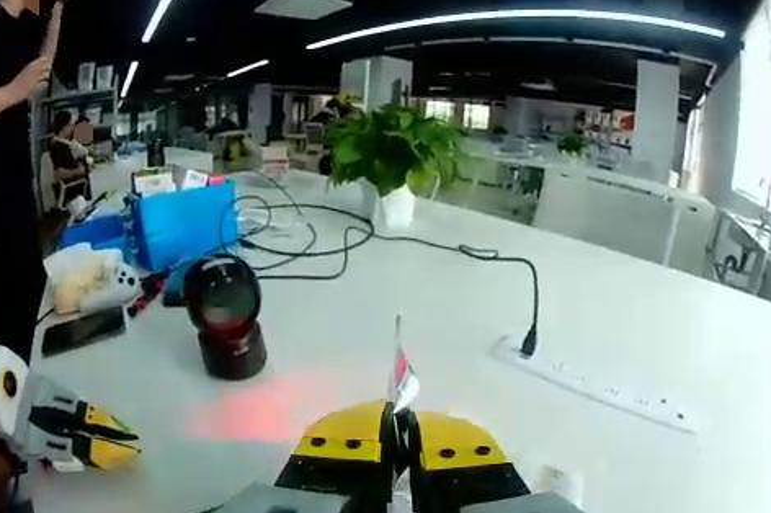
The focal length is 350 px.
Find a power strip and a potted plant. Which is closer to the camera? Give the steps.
Power strip: at (657, 409), depth: about 30.0 cm
Potted plant: at (402, 151), depth: about 76.0 cm
Depths: 30.0 < 76.0
Answer: power strip
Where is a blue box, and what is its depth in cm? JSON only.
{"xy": [185, 224], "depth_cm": 57.1}
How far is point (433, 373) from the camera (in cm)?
38.4
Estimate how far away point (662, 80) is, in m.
3.72
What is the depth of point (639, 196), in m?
0.85
